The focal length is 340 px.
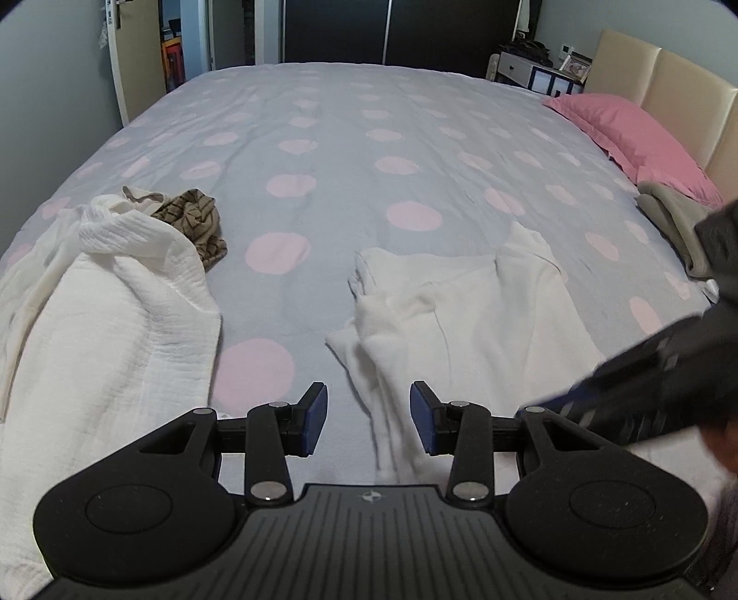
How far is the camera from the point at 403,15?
66.11 inches

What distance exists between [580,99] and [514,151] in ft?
2.52

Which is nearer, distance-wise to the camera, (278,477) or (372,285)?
(278,477)

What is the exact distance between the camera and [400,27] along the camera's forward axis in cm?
174.8

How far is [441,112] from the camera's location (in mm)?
799

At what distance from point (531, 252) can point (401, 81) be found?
1.02 meters

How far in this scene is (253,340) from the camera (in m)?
0.30

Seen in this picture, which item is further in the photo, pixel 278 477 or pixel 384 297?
pixel 384 297

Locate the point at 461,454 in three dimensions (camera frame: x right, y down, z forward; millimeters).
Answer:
(21, 34, 74)

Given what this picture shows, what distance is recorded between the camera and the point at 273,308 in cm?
32.4

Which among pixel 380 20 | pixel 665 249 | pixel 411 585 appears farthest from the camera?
pixel 380 20

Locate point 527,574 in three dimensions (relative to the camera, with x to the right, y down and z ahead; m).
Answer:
(0.024, 0.042, 0.037)

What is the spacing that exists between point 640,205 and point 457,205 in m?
0.54

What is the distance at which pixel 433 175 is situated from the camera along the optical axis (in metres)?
0.53

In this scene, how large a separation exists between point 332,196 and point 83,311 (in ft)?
1.14

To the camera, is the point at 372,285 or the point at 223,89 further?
the point at 223,89

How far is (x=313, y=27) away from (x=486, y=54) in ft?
3.99

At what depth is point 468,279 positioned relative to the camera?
346 mm

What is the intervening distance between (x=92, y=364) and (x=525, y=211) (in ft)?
1.92

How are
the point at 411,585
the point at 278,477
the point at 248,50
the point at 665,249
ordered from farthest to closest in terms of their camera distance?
the point at 248,50 > the point at 665,249 > the point at 278,477 > the point at 411,585

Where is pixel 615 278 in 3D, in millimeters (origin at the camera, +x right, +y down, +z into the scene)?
(359, -44, 416)

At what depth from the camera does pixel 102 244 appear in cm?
24.1

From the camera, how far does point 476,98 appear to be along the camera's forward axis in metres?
0.99
